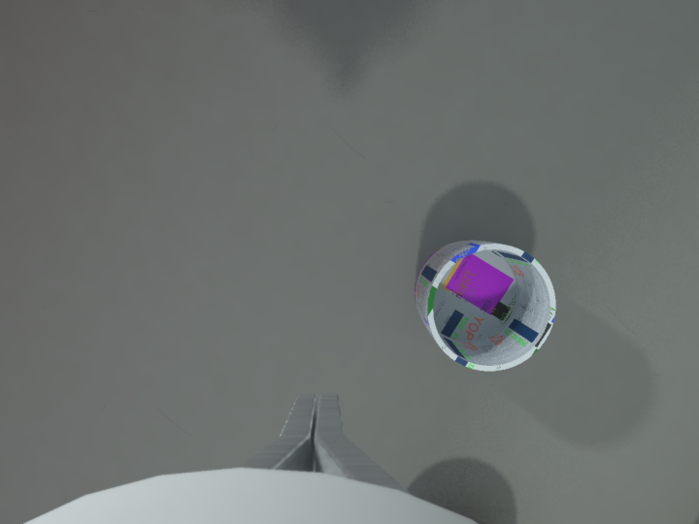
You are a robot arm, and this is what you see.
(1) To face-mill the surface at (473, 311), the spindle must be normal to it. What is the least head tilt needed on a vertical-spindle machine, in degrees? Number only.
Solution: 0
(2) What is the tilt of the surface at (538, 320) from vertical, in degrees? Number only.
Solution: 0
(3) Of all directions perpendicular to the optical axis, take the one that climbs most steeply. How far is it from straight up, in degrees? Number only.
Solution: 84
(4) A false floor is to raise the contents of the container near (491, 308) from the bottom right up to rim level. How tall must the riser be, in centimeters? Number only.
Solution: 5
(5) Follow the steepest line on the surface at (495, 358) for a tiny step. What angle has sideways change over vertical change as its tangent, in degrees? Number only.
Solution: 0
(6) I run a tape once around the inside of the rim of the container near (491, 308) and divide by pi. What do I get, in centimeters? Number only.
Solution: 6
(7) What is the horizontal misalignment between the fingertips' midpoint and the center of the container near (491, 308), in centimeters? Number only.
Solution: 8
